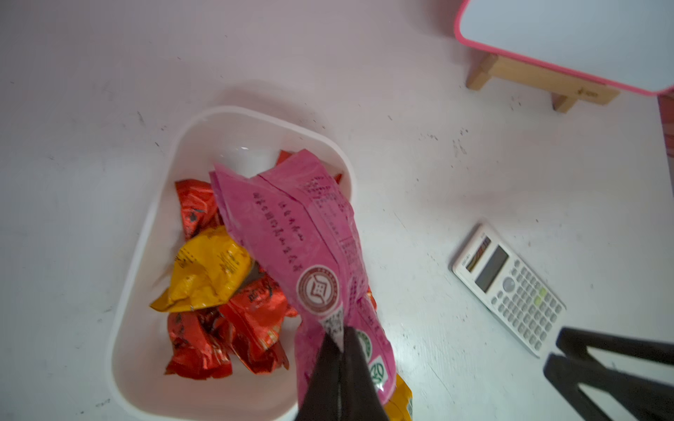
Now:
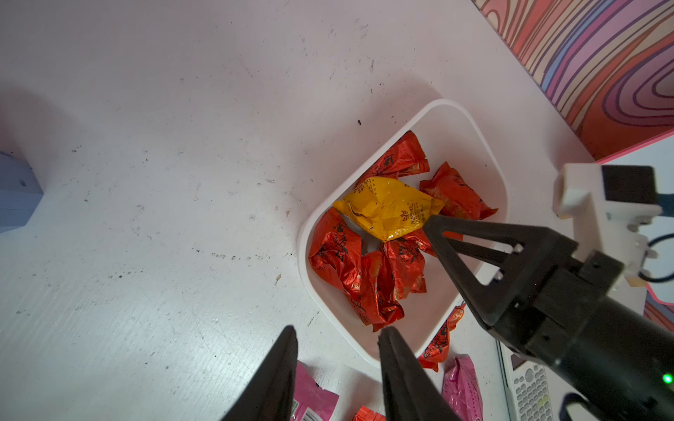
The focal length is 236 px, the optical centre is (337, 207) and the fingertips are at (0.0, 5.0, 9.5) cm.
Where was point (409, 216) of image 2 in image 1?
[226, 267]
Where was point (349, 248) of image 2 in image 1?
[187, 336]
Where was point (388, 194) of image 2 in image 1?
[204, 253]
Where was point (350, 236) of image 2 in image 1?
[187, 322]
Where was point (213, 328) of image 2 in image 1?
out of view
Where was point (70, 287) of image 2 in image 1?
out of view
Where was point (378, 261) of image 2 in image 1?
[230, 324]
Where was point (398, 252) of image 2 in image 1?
[250, 299]
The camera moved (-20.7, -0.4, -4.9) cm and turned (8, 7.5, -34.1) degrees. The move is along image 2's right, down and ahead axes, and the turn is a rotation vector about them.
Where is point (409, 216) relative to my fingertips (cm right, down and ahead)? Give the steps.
Same point in image 1: (226, 267)
Lens distortion: small
Without the rotation = (226, 267) rotated by (-8, -7.5, 34.1) degrees = (157, 216)
Parallax in x = 157 − 409 = -252 px
Pixels from centre = 157 − 337 = -180 px
Depth = (focal length × move right − pixels from centre × move ahead) ÷ parallax = (236 × (-20.7) − (-180) × (-4.9)) ÷ (-252) = (-4885.2 − 882) ÷ (-252) = -5767.2 ÷ (-252) = 22.9 cm
Right of the camera = (x − centre x) × depth ÷ focal length = (409 − 337) × 22.9 ÷ 236 = 7.0 cm
Down from the camera = (y − centre y) × depth ÷ focal length = (216 − 207) × 22.9 ÷ 236 = 0.9 cm
Offset = (right, down, depth) − fingertips = (7.0, 0.9, 22.9) − (0.0, 5.0, 9.5) = (7.0, -4.1, 13.4) cm
Between the fingers? no
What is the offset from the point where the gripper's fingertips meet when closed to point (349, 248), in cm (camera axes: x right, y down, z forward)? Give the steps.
Same point in image 1: (187, 336)
Lens distortion: small
Without the rotation = (187, 336) rotated by (-8, -7.5, 34.1) degrees = (60, 258)
Parallax in x = 60 − 349 = -289 px
Pixels from centre = 60 − 337 = -277 px
Depth = (focal length × move right − pixels from centre × move ahead) ÷ parallax = (236 × (-20.7) − (-277) × (-4.9)) ÷ (-289) = (-4885.2 − 1357.3) ÷ (-289) = -6242.5 ÷ (-289) = 21.6 cm
Right of the camera ≈ 1.1 cm
Down from the camera ≈ 3.5 cm
Offset = (right, down, depth) − fingertips = (1.1, 3.5, 21.6) − (0.0, 5.0, 9.5) = (1.1, -1.5, 12.1) cm
Between the fingers? no
